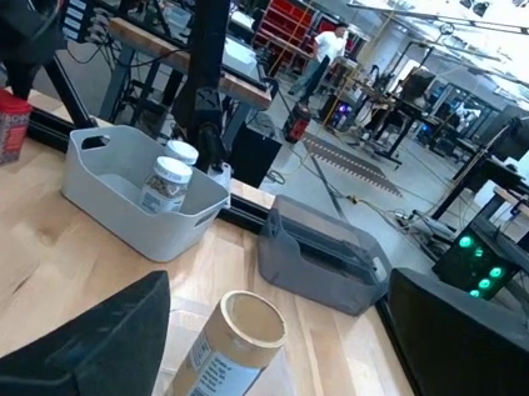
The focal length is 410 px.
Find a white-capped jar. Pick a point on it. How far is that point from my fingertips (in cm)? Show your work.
Where the fingertips would meet: pixel (277, 294), depth: about 10.9 cm
White-capped jar: pixel (164, 191), depth: about 47.7 cm
Ahead = object depth - fingertip depth = 47.7 - 10.9 = 36.8 cm
Right of the fingertips: about -9.7 cm
Down from the fingertips: about -5.8 cm
Distance = sqrt(ahead^2 + right^2 + down^2) = sqrt(36.8^2 + (-9.7)^2 + (-5.8)^2) = 38.5 cm
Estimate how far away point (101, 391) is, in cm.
6.5
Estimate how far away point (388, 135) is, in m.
5.409
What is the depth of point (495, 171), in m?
3.734
